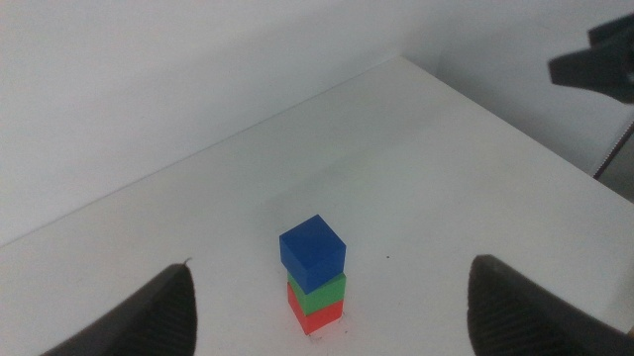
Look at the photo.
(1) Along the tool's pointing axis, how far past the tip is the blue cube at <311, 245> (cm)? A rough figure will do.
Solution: 29 cm.
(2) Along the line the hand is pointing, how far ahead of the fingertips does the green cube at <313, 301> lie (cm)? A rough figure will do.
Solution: 31 cm.
